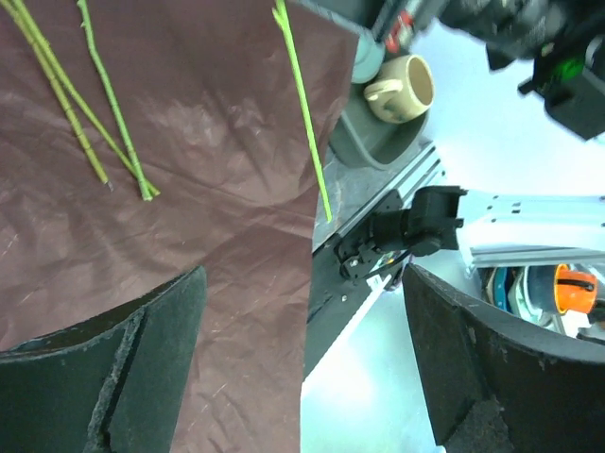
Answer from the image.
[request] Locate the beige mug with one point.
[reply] (408, 87)
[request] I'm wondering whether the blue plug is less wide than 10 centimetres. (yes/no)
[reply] No blue plug visible.
